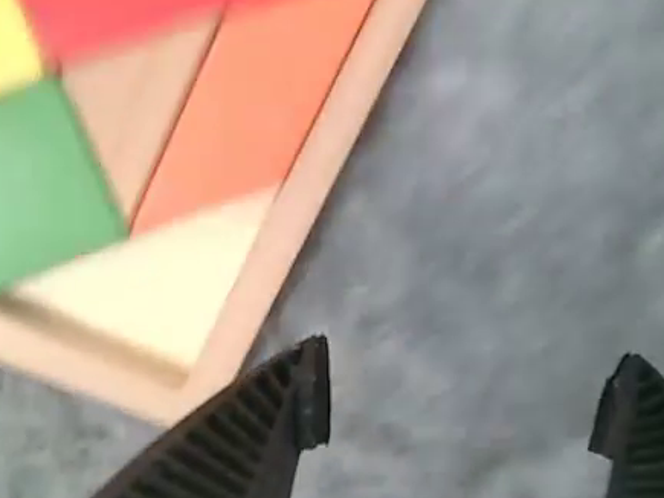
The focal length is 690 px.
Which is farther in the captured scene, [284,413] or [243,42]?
[243,42]

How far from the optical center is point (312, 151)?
0.16 meters

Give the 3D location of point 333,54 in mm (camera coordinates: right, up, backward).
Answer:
(0, 43, -154)

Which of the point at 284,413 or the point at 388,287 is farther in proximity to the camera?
the point at 388,287

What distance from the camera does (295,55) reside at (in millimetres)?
153

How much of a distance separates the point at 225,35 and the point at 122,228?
0.05m

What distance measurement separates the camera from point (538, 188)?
0.569 feet

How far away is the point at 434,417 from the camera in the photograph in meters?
0.19

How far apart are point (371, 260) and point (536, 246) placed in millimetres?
43

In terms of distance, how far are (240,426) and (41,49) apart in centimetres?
9.3

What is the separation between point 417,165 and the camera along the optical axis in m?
0.17

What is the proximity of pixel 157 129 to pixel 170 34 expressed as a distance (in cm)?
2.1

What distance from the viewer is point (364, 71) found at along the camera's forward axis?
0.16 m

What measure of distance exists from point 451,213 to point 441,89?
31 millimetres

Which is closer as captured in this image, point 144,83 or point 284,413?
point 284,413

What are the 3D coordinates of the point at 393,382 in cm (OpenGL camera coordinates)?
(1.6, -3.5, -18.2)

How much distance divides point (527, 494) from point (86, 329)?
126 millimetres

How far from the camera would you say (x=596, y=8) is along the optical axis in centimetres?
16.4

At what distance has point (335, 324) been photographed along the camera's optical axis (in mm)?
177

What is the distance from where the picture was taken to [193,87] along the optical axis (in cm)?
15.3

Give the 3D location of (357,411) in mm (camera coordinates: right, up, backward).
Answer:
(7, -43, -183)
